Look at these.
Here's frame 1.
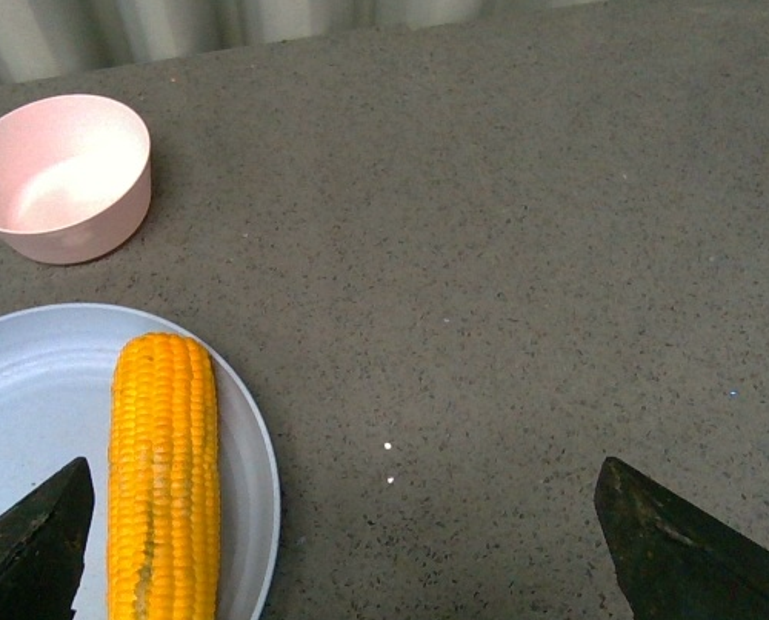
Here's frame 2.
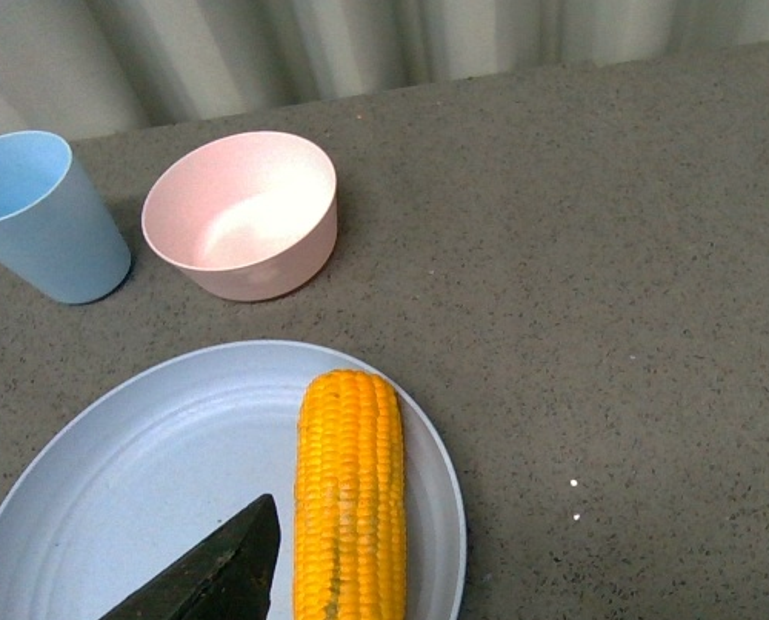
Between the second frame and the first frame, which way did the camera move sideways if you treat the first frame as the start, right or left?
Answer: Left.
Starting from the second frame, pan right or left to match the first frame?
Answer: Right.
